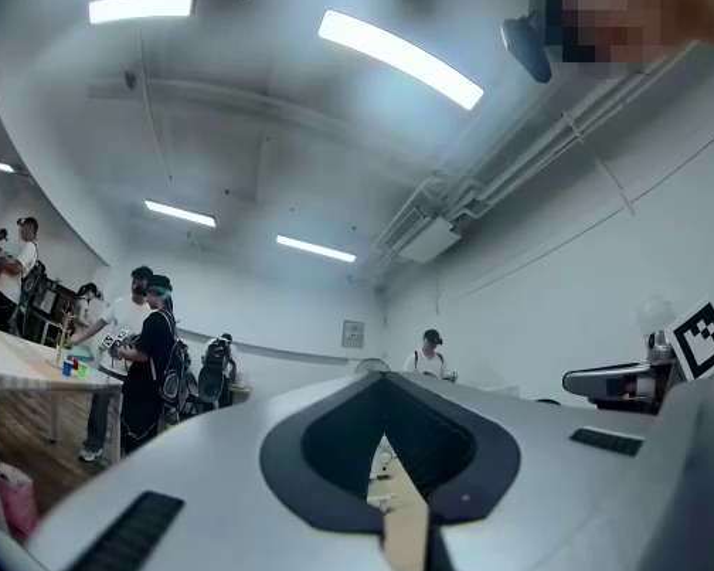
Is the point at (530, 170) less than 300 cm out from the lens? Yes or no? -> yes
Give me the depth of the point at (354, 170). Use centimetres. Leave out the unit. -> 258.2
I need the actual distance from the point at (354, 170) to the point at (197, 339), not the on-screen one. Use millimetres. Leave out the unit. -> 3992
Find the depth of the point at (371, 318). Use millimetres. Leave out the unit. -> 4901
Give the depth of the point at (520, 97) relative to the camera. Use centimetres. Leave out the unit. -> 131.6
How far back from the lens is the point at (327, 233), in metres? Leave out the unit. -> 3.799
